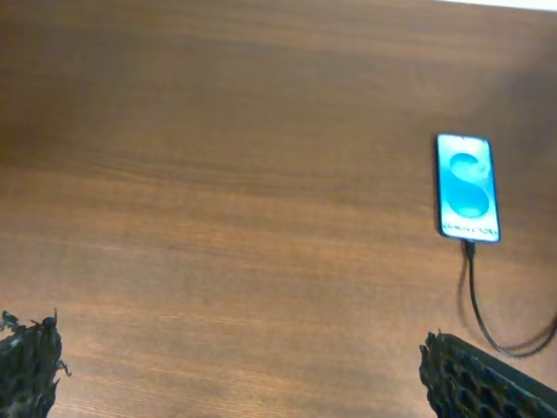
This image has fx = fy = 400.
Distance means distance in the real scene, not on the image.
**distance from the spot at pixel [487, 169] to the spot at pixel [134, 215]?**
19 inches

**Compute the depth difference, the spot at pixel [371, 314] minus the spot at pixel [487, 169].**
-4 inches

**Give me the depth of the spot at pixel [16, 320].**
17 inches

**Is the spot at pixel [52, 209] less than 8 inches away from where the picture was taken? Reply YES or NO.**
NO

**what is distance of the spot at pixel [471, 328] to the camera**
19 inches

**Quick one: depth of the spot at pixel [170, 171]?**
21 inches

